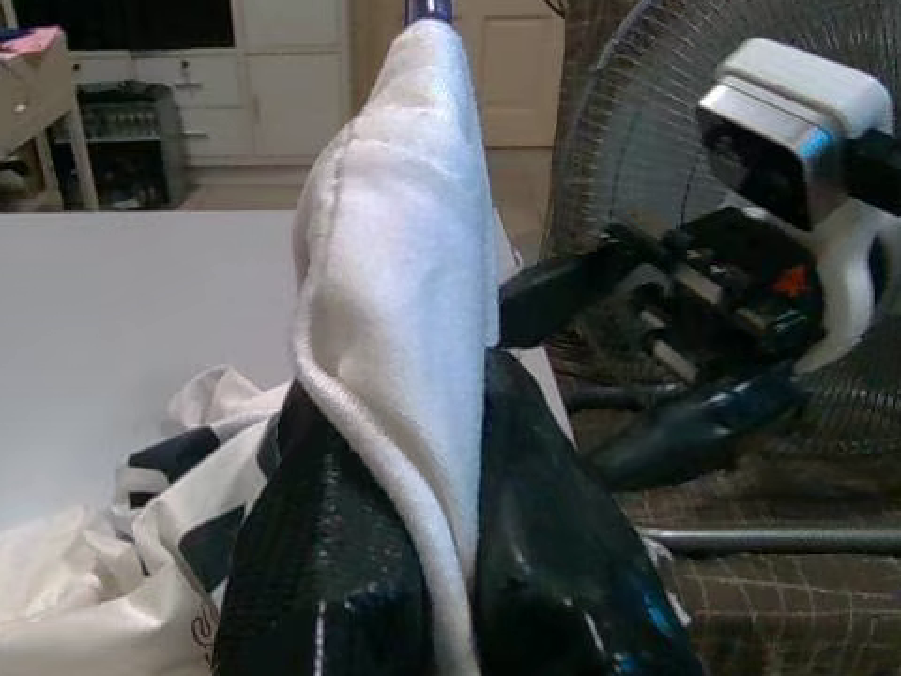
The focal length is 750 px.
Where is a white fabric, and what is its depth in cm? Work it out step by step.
Location: (393, 327)
Opposite edges: (308, 393), (481, 393)
Span in pixels = 481 - 308 = 173 px
Actual span ≈ 1.6 cm
Distance from the camera = focal length × actual span / span in pixels = 750 × 1.6 / 173 = 6.9 cm
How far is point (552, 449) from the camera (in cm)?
6.6
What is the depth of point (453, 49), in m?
0.100
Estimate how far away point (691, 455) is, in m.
0.201
